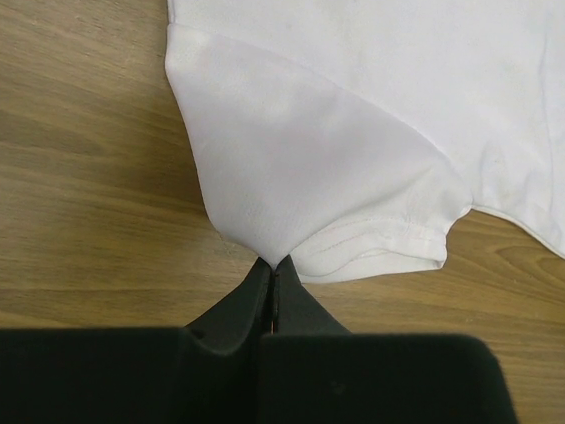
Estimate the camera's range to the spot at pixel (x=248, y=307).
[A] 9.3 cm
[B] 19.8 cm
A
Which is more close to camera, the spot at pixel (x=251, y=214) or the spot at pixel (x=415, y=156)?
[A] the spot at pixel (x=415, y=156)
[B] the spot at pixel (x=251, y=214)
B
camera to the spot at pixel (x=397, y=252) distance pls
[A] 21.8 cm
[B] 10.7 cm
A
